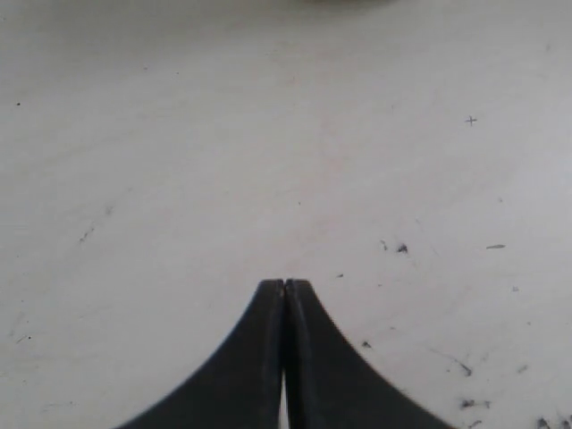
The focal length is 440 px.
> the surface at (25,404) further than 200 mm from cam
Yes.
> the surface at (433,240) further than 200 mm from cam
Yes.
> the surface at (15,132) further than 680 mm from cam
No.
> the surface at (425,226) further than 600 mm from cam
No.
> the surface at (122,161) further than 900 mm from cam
No.
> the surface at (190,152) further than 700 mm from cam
No.
